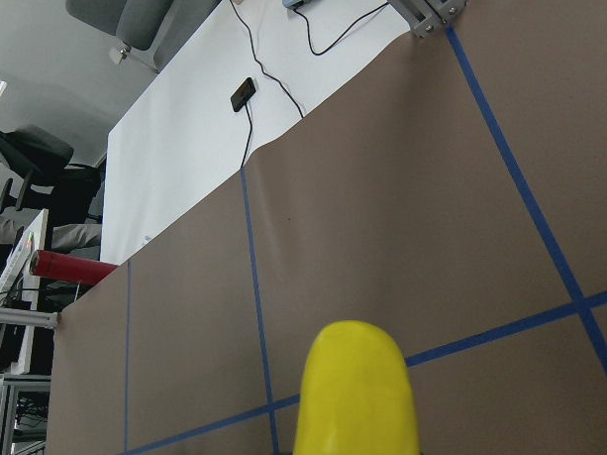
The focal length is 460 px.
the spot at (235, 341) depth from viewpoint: 70.1 centimetres
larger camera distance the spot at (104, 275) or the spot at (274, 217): The spot at (104, 275)
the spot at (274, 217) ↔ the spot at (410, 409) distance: 58.3 centimetres
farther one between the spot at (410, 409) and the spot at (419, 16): The spot at (419, 16)
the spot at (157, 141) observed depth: 132.7 centimetres
